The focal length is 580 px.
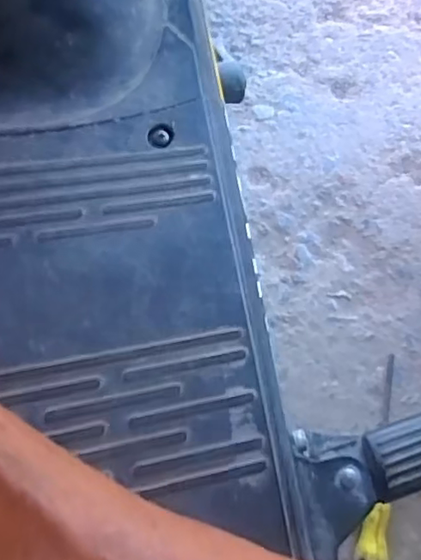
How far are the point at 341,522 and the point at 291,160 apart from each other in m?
0.415

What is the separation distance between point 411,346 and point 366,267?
9.3 centimetres

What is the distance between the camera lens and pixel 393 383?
0.593 meters

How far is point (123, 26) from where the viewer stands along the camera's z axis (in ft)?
1.115

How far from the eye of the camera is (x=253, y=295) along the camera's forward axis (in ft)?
1.060

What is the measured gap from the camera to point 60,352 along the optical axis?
30.9cm

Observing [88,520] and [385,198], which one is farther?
[385,198]

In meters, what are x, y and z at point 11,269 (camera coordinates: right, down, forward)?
(-0.100, -0.009, 0.317)

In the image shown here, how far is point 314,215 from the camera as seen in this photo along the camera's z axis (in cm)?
64.1

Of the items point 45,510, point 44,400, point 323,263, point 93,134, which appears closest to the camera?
point 45,510

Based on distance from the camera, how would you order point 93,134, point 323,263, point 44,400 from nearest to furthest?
point 44,400 → point 93,134 → point 323,263

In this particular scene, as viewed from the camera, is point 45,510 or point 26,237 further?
point 26,237

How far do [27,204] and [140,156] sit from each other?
2.57 inches

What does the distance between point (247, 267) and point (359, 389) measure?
1.039 feet

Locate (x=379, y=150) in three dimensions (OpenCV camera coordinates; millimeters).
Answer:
(201, -154, 649)

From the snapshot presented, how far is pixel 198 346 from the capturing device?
1.028 feet

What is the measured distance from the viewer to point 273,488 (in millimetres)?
300

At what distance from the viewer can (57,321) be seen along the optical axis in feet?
1.024

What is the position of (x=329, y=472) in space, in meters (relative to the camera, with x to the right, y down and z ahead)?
(0.070, 0.105, 0.348)

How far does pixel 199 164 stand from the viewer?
0.334m

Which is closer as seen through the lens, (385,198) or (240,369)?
(240,369)

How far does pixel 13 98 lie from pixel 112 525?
23.3 centimetres

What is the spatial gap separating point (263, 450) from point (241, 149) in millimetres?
430
